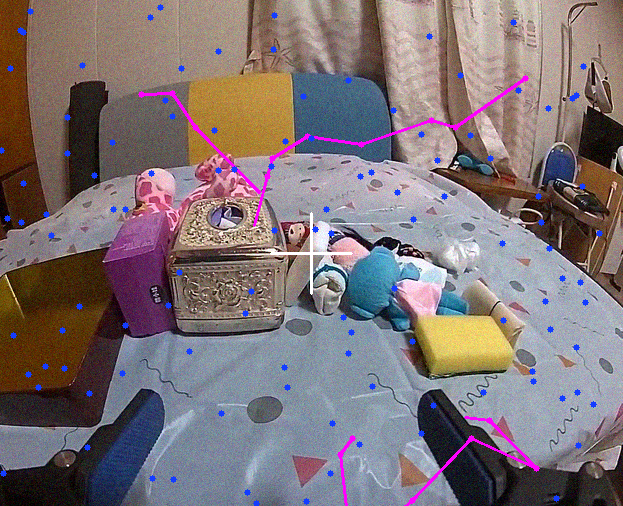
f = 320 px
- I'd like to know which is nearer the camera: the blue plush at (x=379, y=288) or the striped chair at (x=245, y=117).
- the blue plush
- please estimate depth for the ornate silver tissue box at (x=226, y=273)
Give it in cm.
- 29.8cm
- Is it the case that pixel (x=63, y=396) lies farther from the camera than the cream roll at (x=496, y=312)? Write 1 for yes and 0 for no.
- 0
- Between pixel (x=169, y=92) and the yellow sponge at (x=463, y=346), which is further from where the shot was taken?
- pixel (x=169, y=92)
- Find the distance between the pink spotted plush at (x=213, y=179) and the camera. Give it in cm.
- 44.4cm
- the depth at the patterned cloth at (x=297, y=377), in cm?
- 28.3cm
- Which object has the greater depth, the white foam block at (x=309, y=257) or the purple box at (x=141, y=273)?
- the white foam block
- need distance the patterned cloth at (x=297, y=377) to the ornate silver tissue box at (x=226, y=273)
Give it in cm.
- 12.0cm
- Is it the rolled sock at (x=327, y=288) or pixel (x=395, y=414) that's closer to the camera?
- pixel (x=395, y=414)
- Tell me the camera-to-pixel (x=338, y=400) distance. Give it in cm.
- 26.0cm
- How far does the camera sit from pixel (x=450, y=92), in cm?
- 119.2cm
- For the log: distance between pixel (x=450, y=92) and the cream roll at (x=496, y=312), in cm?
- 122.6cm
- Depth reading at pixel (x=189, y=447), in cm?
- 20.4cm
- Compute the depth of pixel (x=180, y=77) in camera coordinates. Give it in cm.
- 116.7cm
